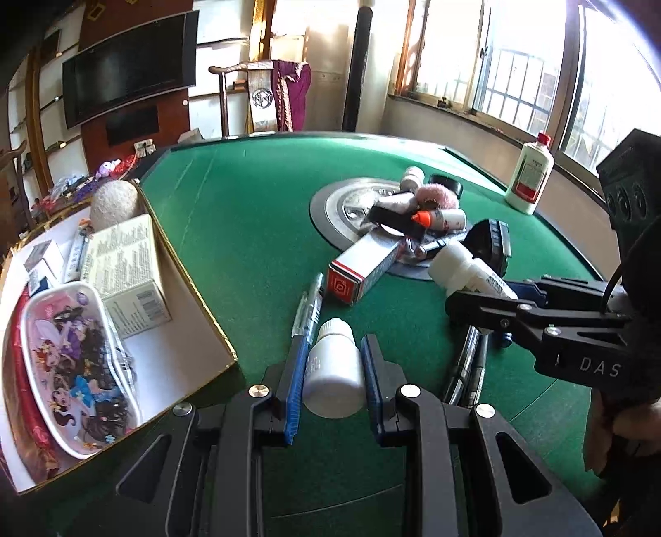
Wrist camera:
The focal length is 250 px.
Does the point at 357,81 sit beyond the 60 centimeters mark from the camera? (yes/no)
Yes.

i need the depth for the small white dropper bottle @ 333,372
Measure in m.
0.092 meters.

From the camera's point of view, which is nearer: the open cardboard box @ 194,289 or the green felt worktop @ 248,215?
The open cardboard box.

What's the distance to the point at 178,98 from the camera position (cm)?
131.8 centimeters.

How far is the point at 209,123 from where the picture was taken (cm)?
160.7 centimeters.

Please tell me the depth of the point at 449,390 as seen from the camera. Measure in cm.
14.2 centimeters.

